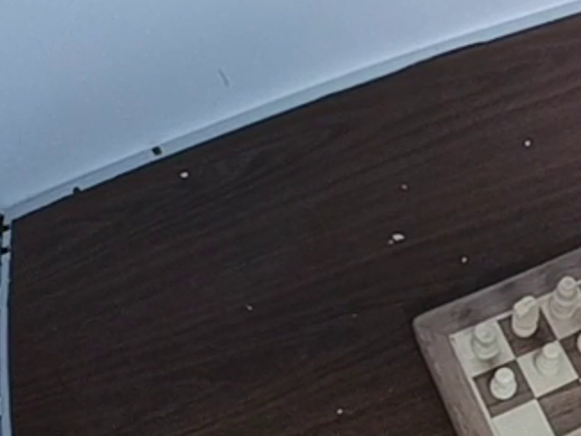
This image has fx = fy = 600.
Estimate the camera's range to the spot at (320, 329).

Somewhere near 44.0 cm.

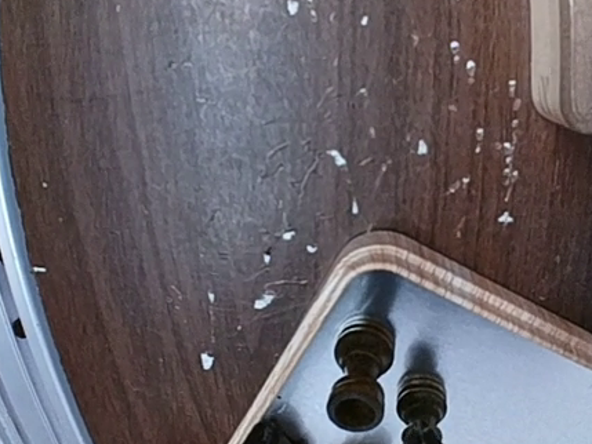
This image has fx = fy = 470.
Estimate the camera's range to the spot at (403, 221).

Somewhere near 11.8 cm.

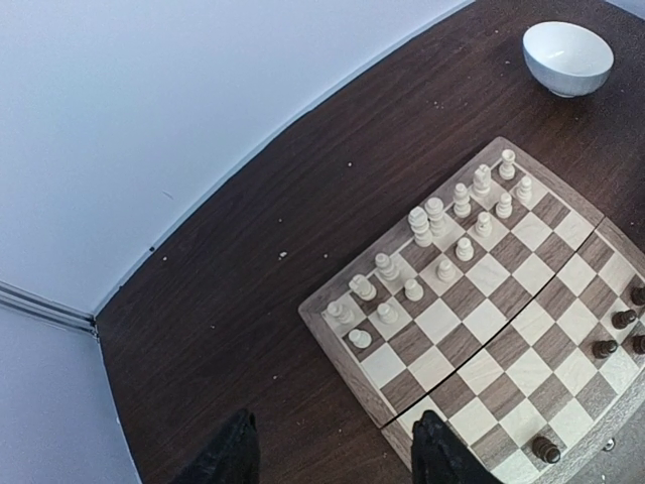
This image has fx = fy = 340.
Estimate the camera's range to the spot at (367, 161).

Somewhere near 40.8 cm.

